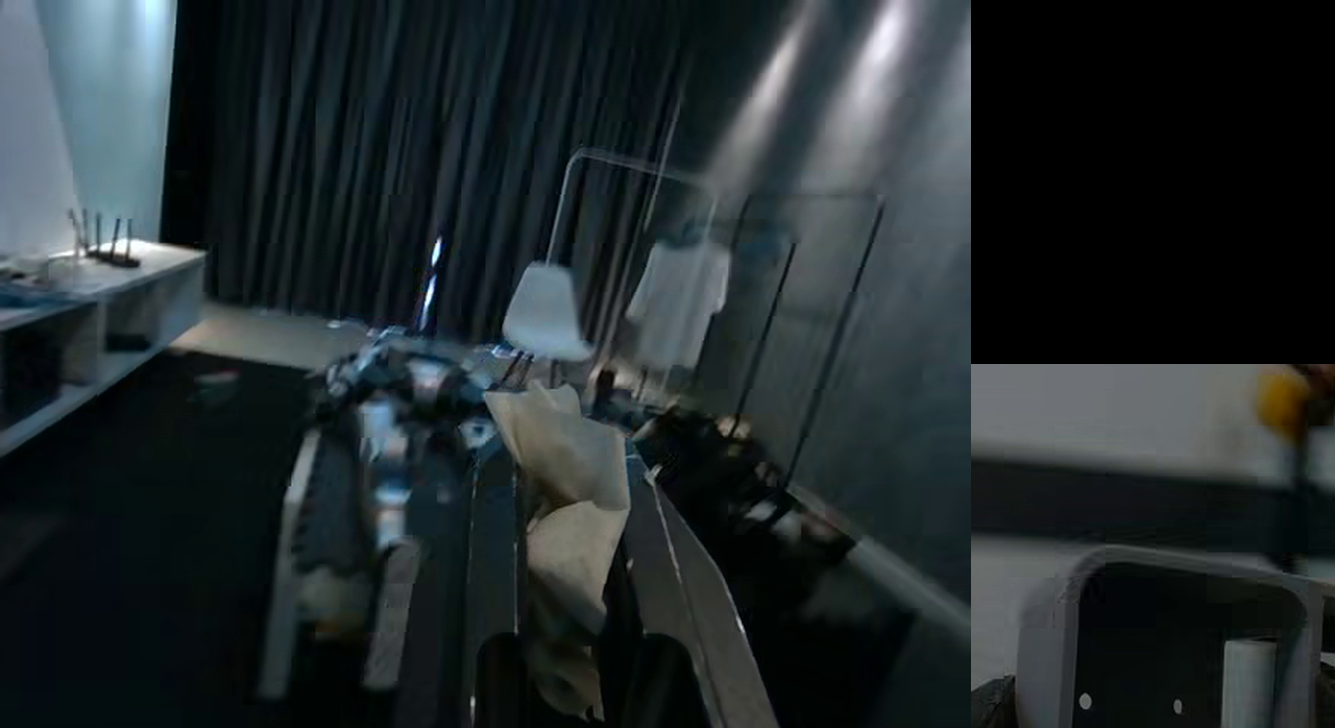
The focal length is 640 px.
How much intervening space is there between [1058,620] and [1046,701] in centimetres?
1.1

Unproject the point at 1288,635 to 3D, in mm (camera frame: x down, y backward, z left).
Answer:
(15, -106, -22)

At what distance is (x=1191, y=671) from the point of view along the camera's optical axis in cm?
11.8

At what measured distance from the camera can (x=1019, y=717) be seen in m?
0.094

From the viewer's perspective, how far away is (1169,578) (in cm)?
9.7

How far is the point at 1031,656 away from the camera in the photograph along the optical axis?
9.4 cm

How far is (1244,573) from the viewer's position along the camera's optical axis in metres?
0.098

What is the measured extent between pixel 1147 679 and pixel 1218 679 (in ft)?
0.047

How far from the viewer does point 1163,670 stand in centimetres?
11.6

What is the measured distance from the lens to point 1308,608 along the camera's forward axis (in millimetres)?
103

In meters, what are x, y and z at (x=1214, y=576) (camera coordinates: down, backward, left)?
(0.005, -0.097, -0.009)

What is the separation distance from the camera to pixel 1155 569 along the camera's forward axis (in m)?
0.092

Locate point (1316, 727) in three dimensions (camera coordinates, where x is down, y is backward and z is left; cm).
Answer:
(2.8, -9.8, -2.5)

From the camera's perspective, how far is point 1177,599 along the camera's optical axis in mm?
109
